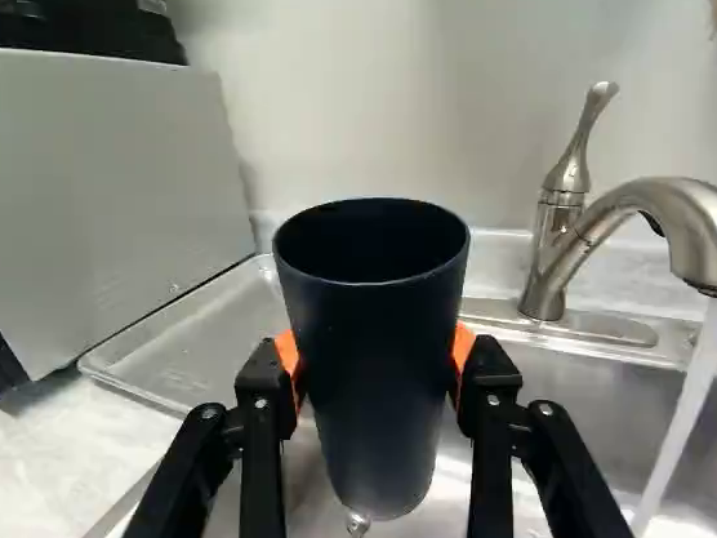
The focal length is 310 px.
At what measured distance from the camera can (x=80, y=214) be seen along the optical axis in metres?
0.332

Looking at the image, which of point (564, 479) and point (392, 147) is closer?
point (564, 479)

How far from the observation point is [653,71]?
332 mm

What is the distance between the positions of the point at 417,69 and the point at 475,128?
0.116m

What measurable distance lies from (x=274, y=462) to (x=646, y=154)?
1.676 ft

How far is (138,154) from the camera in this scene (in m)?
0.377

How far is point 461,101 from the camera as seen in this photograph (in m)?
0.419

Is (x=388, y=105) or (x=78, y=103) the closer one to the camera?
(x=78, y=103)

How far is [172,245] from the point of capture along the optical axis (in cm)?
43.5

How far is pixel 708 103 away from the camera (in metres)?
0.321

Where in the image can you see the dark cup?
(372,359)

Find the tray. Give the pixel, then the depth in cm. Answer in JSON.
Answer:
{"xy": [203, 348], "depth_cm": 39.0}

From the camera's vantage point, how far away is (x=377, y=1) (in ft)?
1.349

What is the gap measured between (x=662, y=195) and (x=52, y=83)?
1.665 ft

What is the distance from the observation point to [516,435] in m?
0.110

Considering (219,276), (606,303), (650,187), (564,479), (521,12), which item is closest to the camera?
(564,479)

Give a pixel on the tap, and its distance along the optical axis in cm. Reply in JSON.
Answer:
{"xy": [709, 231], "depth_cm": 15.1}

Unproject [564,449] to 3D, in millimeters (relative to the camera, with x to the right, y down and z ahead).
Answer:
(69, 61, 99)

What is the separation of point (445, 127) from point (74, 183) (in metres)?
0.446

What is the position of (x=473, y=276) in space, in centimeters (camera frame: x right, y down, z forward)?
(18.5, 1.2, 48.5)
